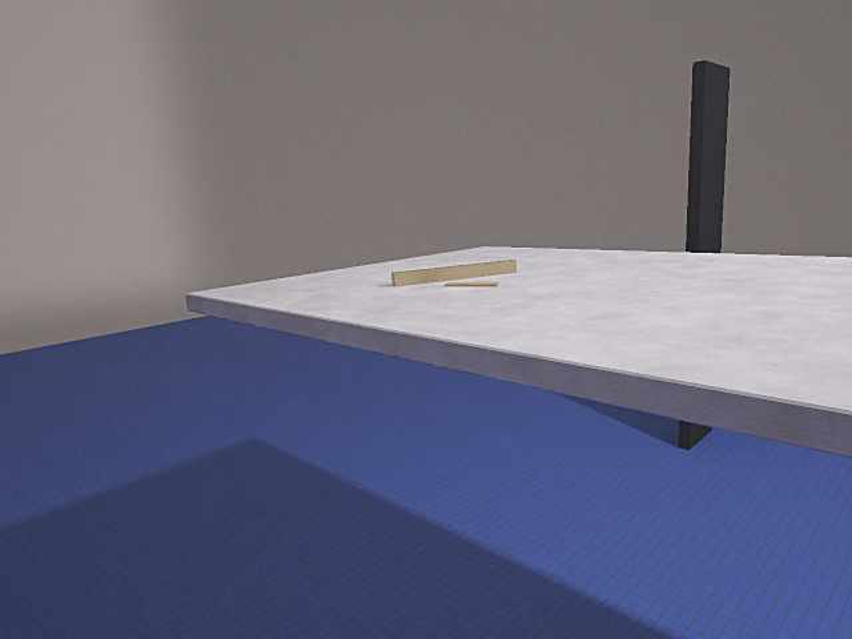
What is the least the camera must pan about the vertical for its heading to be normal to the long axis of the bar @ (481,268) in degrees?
24
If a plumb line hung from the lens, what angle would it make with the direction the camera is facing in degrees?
78
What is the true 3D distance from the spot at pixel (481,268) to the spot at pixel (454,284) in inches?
4.1
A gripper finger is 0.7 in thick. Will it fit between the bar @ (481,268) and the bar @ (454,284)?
yes
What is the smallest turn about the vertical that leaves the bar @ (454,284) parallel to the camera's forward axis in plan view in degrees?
71
